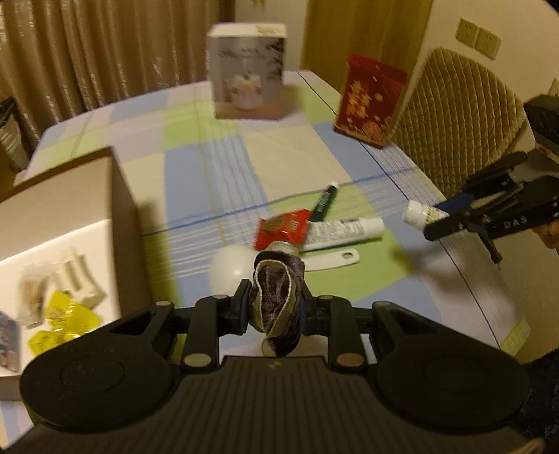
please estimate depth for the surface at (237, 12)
41.6 in
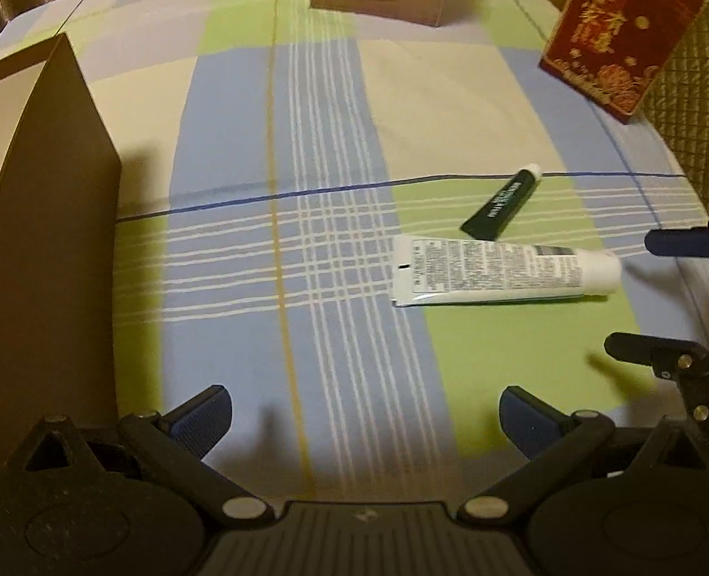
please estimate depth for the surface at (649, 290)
9.7 in
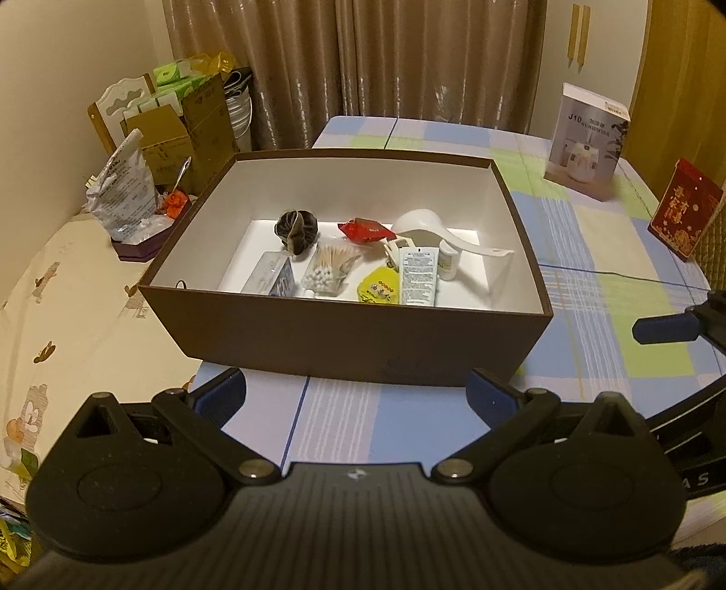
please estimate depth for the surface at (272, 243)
18.1 in
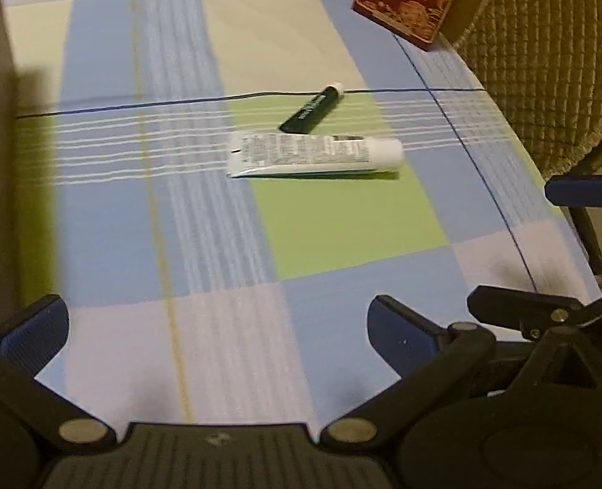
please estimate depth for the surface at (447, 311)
13.4 in
